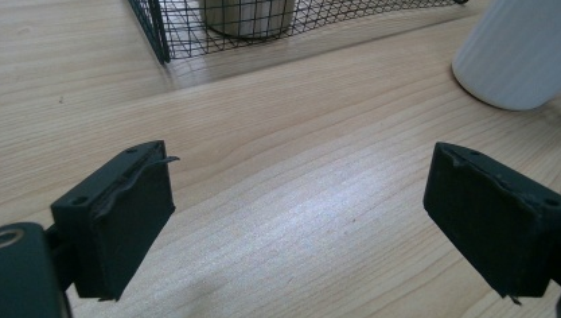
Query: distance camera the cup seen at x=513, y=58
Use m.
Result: 0.21 m from the camera.
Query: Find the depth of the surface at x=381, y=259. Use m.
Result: Estimated at 0.16 m.
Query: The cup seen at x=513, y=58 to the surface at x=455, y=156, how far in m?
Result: Approximately 0.19 m.
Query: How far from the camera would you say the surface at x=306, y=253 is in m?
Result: 0.15 m from the camera.
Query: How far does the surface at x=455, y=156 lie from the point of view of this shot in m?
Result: It's 0.08 m away.
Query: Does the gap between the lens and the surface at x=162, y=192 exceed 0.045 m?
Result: yes
